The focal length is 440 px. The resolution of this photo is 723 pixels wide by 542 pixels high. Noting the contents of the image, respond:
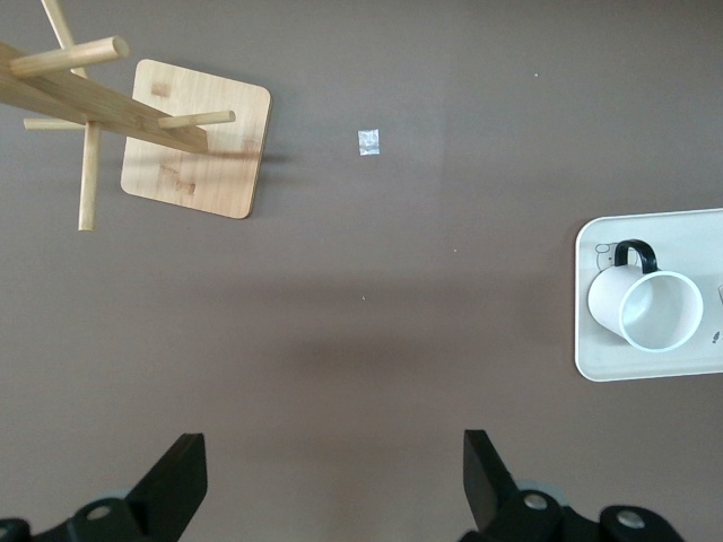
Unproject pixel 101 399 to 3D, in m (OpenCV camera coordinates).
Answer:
(-0.360, 0.168, 0.592)

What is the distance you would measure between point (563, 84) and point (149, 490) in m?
0.585

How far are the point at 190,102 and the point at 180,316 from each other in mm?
269

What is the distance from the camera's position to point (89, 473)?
0.611 meters

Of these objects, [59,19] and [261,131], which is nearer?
[59,19]

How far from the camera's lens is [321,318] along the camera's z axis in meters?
0.574

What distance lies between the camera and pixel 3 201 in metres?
0.547

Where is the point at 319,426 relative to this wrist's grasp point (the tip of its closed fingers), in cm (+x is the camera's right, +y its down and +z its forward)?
(-5.3, 14.4, 43.5)

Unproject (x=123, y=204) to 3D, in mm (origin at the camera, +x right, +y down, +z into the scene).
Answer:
(-304, -90, 548)

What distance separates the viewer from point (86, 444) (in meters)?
0.603

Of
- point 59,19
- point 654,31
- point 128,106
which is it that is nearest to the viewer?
point 59,19

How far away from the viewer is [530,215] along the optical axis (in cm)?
55.3

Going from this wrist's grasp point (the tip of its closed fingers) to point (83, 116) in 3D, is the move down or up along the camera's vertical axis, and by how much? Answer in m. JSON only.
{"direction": "up", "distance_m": 0.175}

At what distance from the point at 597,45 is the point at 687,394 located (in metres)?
0.475

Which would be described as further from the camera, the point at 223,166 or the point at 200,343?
the point at 200,343

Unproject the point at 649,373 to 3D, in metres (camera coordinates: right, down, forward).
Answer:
(0.383, 0.131, 0.585)

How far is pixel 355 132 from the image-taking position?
53.5 cm

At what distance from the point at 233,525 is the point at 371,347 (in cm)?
33.4

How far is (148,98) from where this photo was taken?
520mm

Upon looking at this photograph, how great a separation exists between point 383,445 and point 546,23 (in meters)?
0.575

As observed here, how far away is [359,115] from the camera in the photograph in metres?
0.532

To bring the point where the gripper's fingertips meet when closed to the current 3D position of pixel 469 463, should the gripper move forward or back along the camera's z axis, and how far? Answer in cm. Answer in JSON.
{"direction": "back", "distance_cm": 2.5}

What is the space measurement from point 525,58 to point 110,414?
0.711m

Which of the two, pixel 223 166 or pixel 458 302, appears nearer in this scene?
pixel 223 166

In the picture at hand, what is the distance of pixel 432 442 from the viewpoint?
604mm

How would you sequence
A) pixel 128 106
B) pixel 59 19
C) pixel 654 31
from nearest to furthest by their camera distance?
pixel 59 19, pixel 128 106, pixel 654 31

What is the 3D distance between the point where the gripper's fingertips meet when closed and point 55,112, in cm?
28.5
